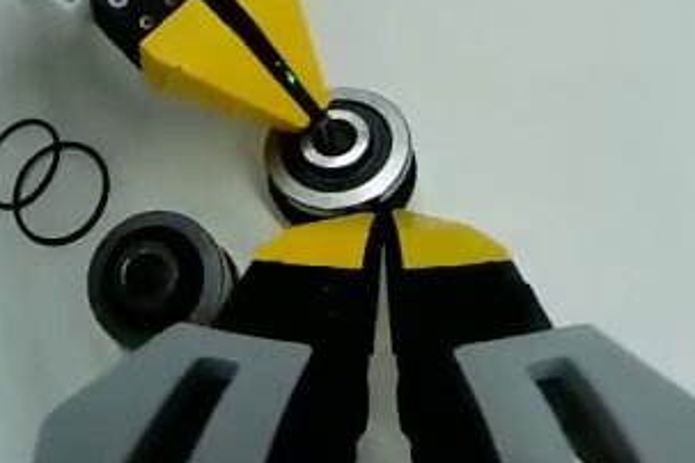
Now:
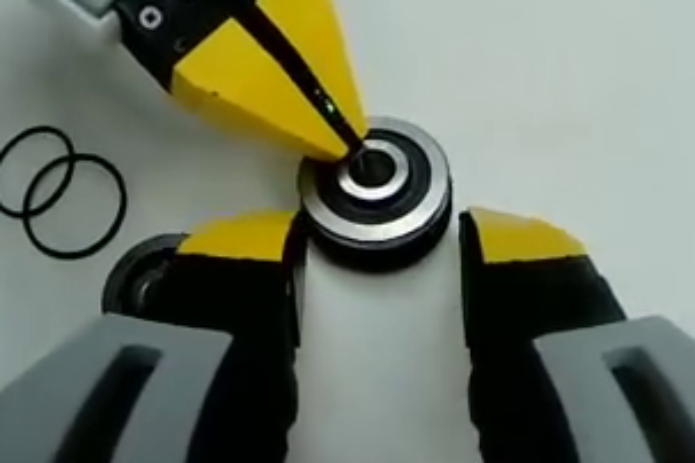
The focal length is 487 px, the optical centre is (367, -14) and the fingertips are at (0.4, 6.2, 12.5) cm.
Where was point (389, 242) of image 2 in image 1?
[350, 209]
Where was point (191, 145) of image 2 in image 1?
[170, 127]
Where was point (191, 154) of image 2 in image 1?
[170, 136]
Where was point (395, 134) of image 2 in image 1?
[359, 103]
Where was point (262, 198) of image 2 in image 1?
[237, 174]
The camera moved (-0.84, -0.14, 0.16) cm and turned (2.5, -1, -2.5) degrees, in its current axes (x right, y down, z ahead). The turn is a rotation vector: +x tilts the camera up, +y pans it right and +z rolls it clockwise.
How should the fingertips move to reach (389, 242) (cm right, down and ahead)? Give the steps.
Match in image 1: (350, 209)
Lens distortion: too large to triangulate
Depth ≈ 11.1 cm
Right of the camera ≈ 0.6 cm
Down from the camera ≈ 6.5 cm
From the fingertips = (right, down, depth) - fingertips = (0.6, 6.5, 11.1) - (0.4, 6.2, 12.5) = (0.2, 0.3, -1.4) cm
If I closed now, would that point be between the fingertips? yes
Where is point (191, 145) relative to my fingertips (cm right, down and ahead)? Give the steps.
Match in image 1: (170, 127)
Lens distortion: too large to triangulate
Depth ≈ 15.9 cm
Right of the camera ≈ -6.3 cm
Down from the camera ≈ 5.7 cm
From the fingertips = (right, down, depth) - fingertips = (-6.3, 5.7, 15.9) - (0.4, 6.2, 12.5) = (-6.7, -0.5, 3.4) cm
If I closed now, would that point be between the fingertips? no
